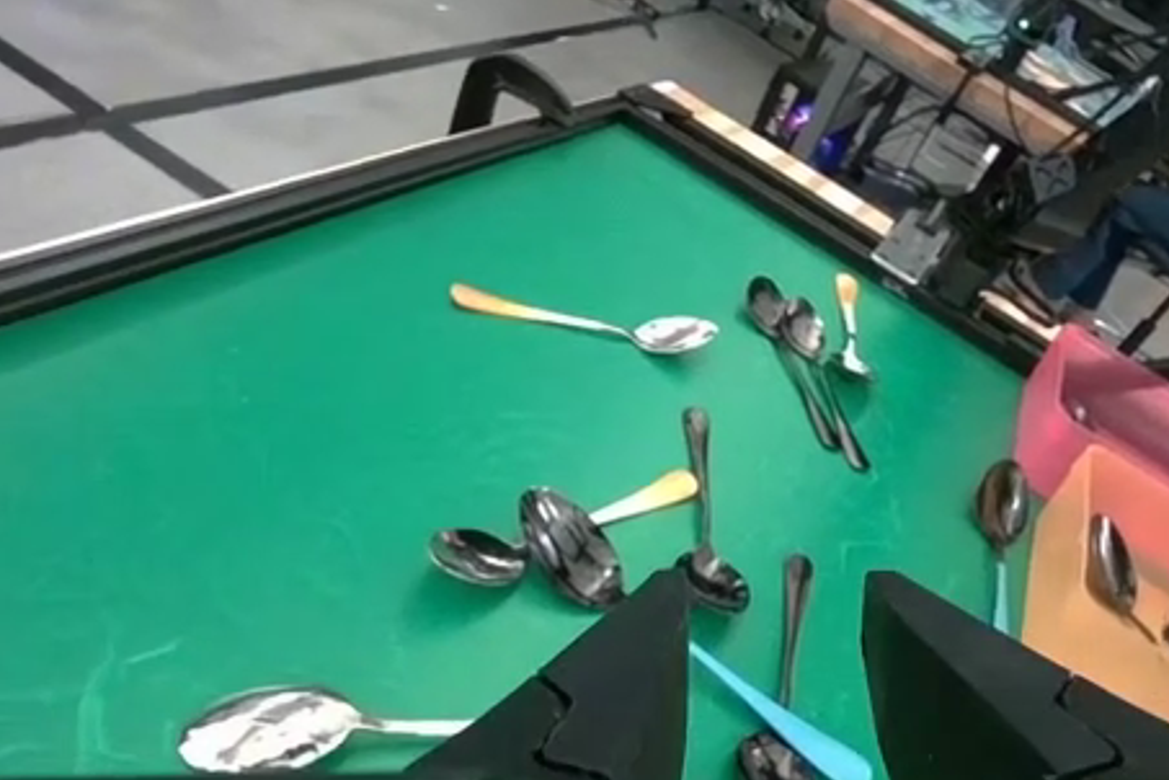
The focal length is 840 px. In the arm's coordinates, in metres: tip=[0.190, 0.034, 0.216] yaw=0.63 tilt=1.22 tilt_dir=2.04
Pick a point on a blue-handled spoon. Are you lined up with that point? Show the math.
Blue-handled spoon: pixel (837, 763)
Spot straight below the gripper: below the image
Gap right in the image ~ 0.150 m
Gap up in the image ~ 0.118 m
Image right, in the arm's axes = (cos(yaw), sin(yaw)) = (cos(0.63), sin(0.63)) = (0.808, 0.589)
Image up, in the arm's axes = (-sin(yaw), cos(yaw)) = (-0.589, 0.808)
Move = gap right * image right + gap up * image up = 0.150 * (0.808, 0.589) + 0.118 * (-0.589, 0.808) = (0.052, 0.184) m
Goal = tip + move = (0.190, 0.034) + (0.052, 0.184) = (0.242, 0.218) m
Distance to move = sqrt(0.052**2 + 0.184**2) = 0.191 m
Lined up (within 0.02 m)? 0.191 >= 0.02, so no
